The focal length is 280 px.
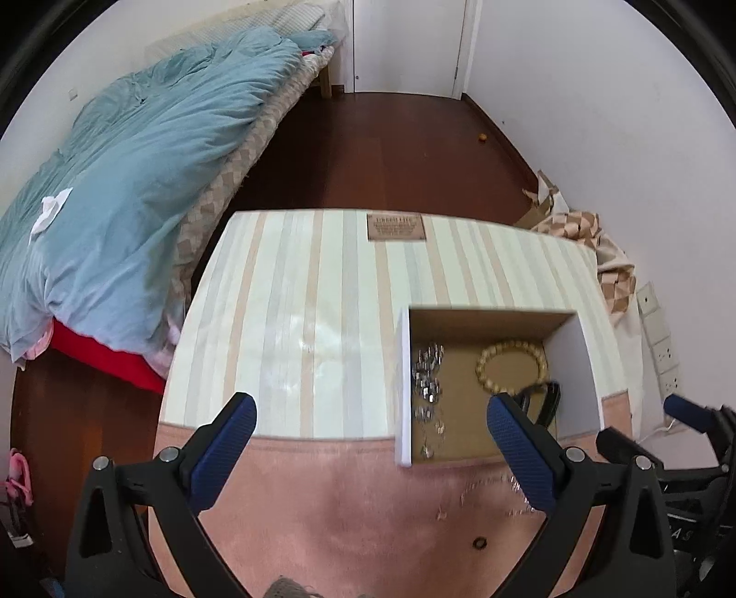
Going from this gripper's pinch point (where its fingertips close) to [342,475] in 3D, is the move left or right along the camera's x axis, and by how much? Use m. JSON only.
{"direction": "left", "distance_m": 0.024}

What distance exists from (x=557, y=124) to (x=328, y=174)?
1.063 metres

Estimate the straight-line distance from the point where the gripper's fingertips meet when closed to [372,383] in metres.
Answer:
0.136

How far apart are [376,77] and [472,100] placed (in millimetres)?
752

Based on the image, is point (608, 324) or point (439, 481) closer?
point (439, 481)

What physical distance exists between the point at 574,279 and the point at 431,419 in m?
0.292

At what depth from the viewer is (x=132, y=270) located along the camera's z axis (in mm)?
241

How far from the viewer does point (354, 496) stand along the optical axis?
21.1 centimetres

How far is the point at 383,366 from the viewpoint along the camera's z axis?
27.1cm

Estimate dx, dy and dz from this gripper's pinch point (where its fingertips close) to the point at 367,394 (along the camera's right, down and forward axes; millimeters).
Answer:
(-2, 42, 126)

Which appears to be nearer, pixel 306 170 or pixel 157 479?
pixel 157 479

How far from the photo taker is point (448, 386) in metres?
0.259

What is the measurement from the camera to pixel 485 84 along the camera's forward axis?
1.331 m

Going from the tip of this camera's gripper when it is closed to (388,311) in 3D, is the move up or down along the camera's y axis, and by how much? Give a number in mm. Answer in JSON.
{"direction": "up", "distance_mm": 36}

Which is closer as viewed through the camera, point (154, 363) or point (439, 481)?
point (439, 481)

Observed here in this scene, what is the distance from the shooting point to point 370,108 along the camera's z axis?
5.052 feet

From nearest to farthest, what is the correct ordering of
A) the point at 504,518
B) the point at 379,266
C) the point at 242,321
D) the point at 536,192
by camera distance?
1. the point at 504,518
2. the point at 242,321
3. the point at 379,266
4. the point at 536,192

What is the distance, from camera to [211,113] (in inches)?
14.46

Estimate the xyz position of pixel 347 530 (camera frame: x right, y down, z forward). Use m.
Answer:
(-0.019, 0.192, 0.194)

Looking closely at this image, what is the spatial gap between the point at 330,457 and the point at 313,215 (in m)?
0.301

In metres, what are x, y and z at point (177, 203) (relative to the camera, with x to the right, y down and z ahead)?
(-0.269, -0.153, 0.307)

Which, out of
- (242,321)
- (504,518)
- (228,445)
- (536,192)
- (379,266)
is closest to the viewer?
(228,445)

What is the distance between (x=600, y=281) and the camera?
0.594 m

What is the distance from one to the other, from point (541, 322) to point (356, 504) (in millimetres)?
242

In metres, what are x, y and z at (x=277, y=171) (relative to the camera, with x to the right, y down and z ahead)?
(-0.428, -0.658, 1.152)

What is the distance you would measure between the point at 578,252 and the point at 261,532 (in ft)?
1.815

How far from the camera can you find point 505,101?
117.8cm
